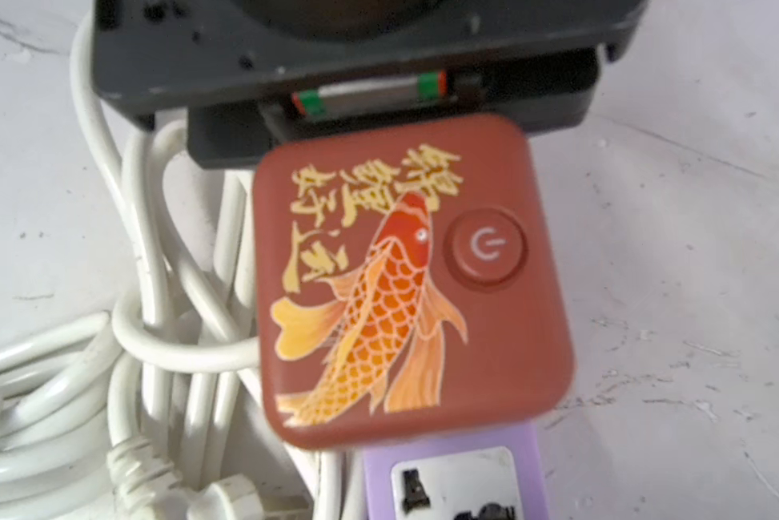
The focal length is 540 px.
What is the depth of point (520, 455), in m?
0.147
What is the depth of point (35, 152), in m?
0.205
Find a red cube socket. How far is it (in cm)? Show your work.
Position in the image: (408, 290)
Edge pixels: (379, 129), (427, 434)
Span in the image = √((427 − 379)² + (434 − 129)²) = 309 px
Physical span ≈ 5.2 cm
Depth = focal length × physical span / span in the image = 540 × 5.2 / 309 = 9.1 cm
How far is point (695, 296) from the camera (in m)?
0.199
